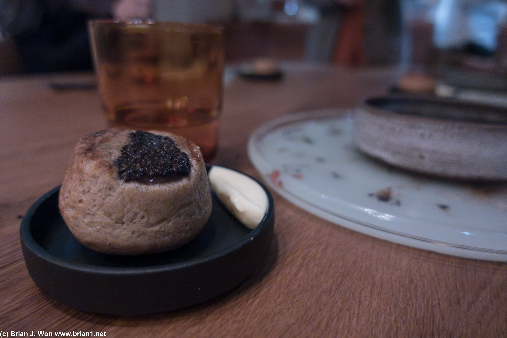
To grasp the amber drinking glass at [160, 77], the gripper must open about 82 mm.
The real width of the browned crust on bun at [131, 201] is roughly 61 mm.
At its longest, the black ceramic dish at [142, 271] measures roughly 89 mm.
